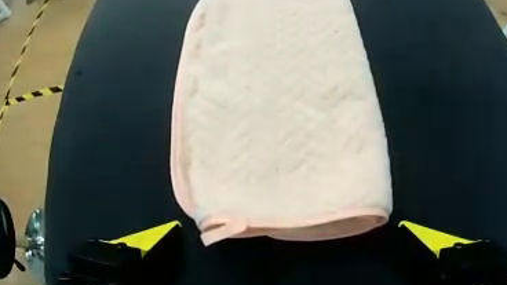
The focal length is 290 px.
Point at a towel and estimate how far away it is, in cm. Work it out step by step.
Position in the image: (277, 99)
Edge pixels: (172, 108), (376, 92)
Apparent size = √((376 − 172)² + (108 − 92)²) = 205 px
True size ≈ 21.3 cm
Depth = focal length × true size / apparent size = 290 × 21.3 / 205 = 30.1 cm
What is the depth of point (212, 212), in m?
0.216
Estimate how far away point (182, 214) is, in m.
0.253
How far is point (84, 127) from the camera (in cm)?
29.3
